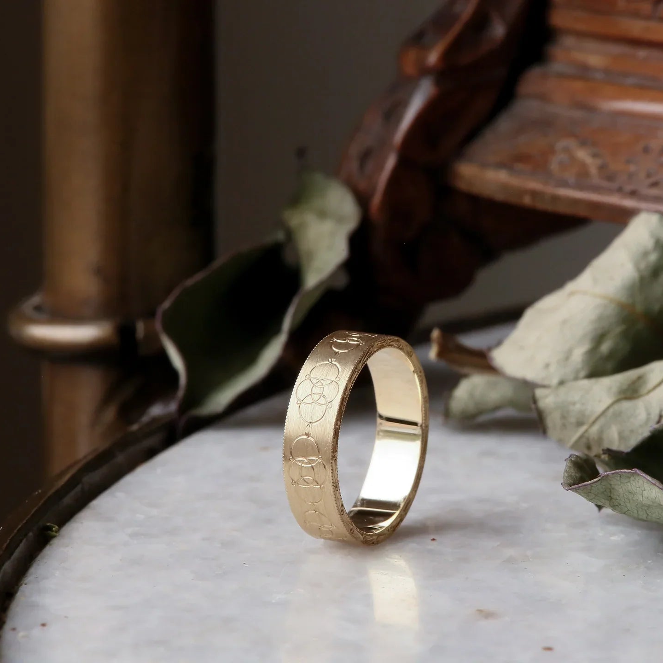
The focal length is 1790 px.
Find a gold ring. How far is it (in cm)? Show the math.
Position in the image: (327, 424)
Edges: (342, 540), (369, 335)
Span in pixels = √((369 - 342)² + (540 - 335)²) = 207 px
Real span ≈ 2.1 cm
Distance = focal length · real span / span in pixels = 1790 · 2.1 / 207 = 18.2 cm
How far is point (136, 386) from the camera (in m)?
0.250
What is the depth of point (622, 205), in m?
0.216
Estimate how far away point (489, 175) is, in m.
0.229
